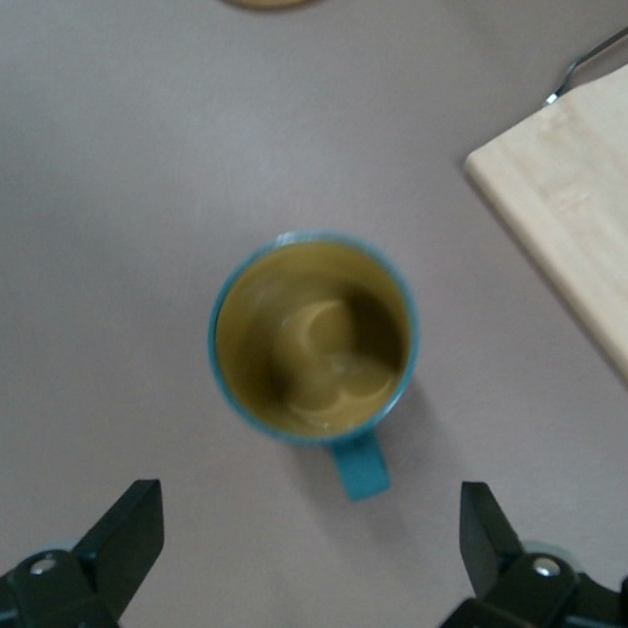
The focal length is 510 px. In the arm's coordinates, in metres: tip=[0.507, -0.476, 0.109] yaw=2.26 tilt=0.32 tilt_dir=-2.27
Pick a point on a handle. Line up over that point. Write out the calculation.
Handle: pixel (357, 457)
Spot straight below the gripper: (339, 480)
Gap right in the picture ~ 0.013 m
Gap up in the picture ~ 0.015 m
Picture right, in the arm's axes = (cos(yaw), sin(yaw)) = (cos(2.26), sin(2.26)) = (-0.636, 0.772)
Picture up, in the arm's axes = (-sin(yaw), cos(yaw)) = (-0.772, -0.636)
Move = gap right * picture right + gap up * picture up = 0.013 * (-0.636, 0.772) + 0.015 * (-0.772, -0.636) = (-0.020, 0.000) m
Goal = tip + move = (0.507, -0.476) + (-0.020, 0.000) = (0.487, -0.476) m
Distance to move = sqrt((-0.020)**2 + 0.000**2) = 0.02000 m
Lined up to begin with (within 0.02 m)? 0.02000 >= 0.02, so no
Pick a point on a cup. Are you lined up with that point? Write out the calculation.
Cup: pixel (314, 334)
Spot straight below the gripper: (339, 480)
Gap right in the picture ~ -0.013 m
Gap up in the picture ~ 0.082 m
Picture right, in the arm's axes = (cos(yaw), sin(yaw)) = (cos(2.26), sin(2.26)) = (-0.636, 0.772)
Picture up, in the arm's axes = (-sin(yaw), cos(yaw)) = (-0.772, -0.636)
Move = gap right * picture right + gap up * picture up = -0.013 * (-0.636, 0.772) + 0.082 * (-0.772, -0.636) = (-0.055, -0.062) m
Goal = tip + move = (0.507, -0.476) + (-0.055, -0.062) = (0.452, -0.538) m
Distance to move = sqrt((-0.055)**2 + (-0.062)**2) = 0.083 m
Lined up (within 0.02 m)? 0.083 >= 0.02, so no
